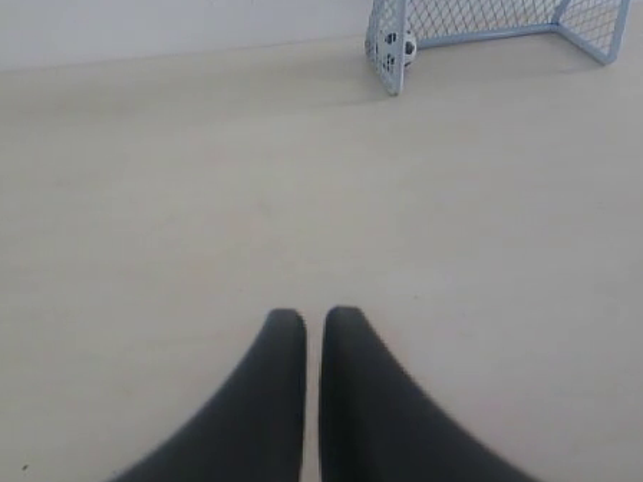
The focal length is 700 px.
For the surface at (333, 214) and the ball at (405, 46), which is farther from the camera? Reply in plain English.
Answer:
When the surface at (333, 214) and the ball at (405, 46) are compared by camera distance, the farther is the ball at (405, 46).
Let me know whether the surface at (375, 125) is farther from the camera than 1200 mm.
Answer:
No
Please give distance of the ball at (405, 46) from the surface at (642, 281). Reply in plain English.
Answer:
The actual distance between the ball at (405, 46) and the surface at (642, 281) is close to 266 mm.
Checking: how far is the surface at (447, 26) from my camera right now? Reply in plain English.
Answer:
In this image, the depth of the surface at (447, 26) is roughly 656 mm.
